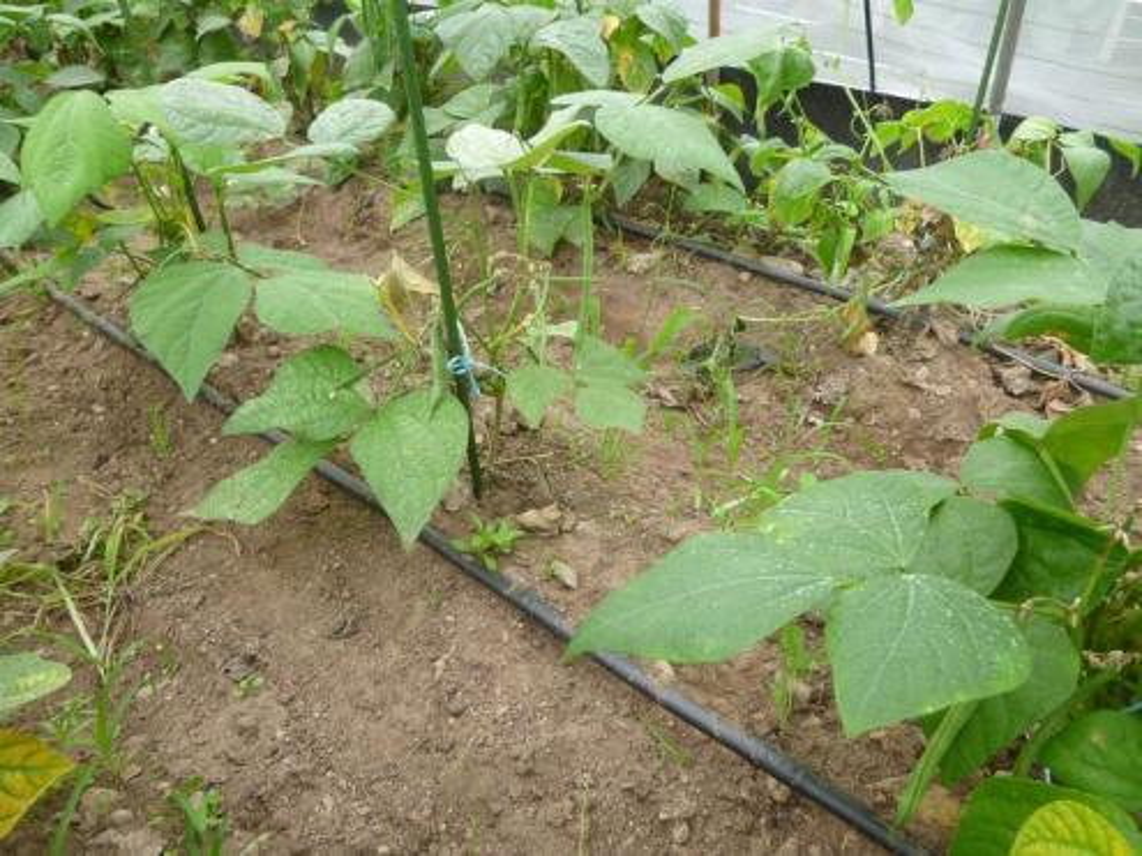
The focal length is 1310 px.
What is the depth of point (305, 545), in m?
0.864
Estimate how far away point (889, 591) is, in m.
0.564
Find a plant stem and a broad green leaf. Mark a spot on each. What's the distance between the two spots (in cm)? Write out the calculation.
Plant stem: at (933, 760), depth ≈ 63.2 cm
Broad green leaf: at (704, 601), depth ≈ 58.1 cm
Gap across the image ≈ 14.2 cm
Depth gap = 63.2 − 58.1 = 5.1 cm
Distance = √(gap across the image² + depth gap²) = √(14.2² + 5.1²) = 15.1 cm
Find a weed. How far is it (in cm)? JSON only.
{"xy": [490, 541], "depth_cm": 83.7}
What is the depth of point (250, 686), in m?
0.783
